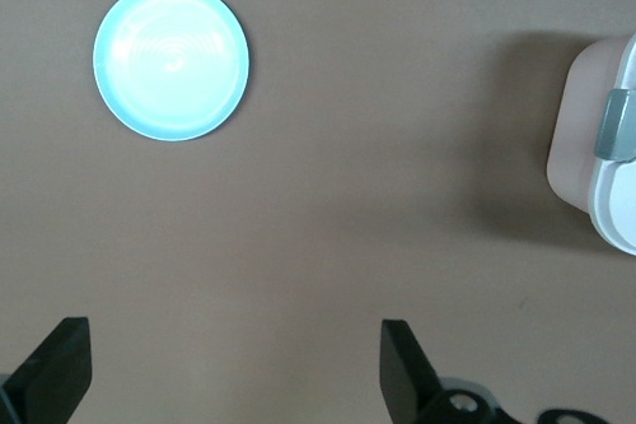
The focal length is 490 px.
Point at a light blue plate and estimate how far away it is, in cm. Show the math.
Position in the image: (169, 54)
Edges: (93, 61), (248, 61)
Size in the image = 248 - 93 = 155 px
Actual size ≈ 18.4 cm
Depth = focal length * actual size / size in the image = 490 * 18.4 / 155 = 58.2 cm
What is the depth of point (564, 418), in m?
0.098
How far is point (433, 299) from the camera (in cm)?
63.5
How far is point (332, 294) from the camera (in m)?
0.639
